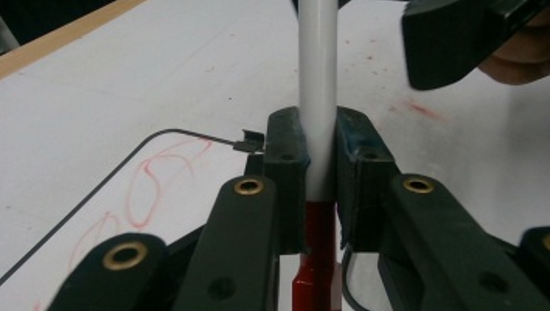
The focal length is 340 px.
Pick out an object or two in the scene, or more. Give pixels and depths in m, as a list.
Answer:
- white red-ended marker [320,73]: 0.088 m

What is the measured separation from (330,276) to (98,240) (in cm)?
14.9

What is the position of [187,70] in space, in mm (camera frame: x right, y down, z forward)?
(-83, -80, 327)

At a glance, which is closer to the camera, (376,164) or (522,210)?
(376,164)

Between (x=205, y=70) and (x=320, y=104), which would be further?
(x=205, y=70)

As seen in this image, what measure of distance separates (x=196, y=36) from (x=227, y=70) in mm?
90

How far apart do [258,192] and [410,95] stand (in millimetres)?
235

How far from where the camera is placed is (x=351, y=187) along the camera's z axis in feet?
0.267

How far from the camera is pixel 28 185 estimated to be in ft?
0.759

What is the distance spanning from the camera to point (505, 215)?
181 millimetres

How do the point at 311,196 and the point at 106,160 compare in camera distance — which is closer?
the point at 311,196

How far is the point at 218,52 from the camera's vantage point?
0.351m

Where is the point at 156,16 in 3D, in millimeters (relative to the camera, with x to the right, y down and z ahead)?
(-148, -174, 434)

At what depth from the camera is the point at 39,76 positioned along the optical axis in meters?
0.337

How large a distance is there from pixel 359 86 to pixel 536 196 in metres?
0.153

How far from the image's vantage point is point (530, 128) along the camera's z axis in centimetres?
23.2

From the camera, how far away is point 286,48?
0.345 meters

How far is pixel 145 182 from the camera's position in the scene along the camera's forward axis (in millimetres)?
219
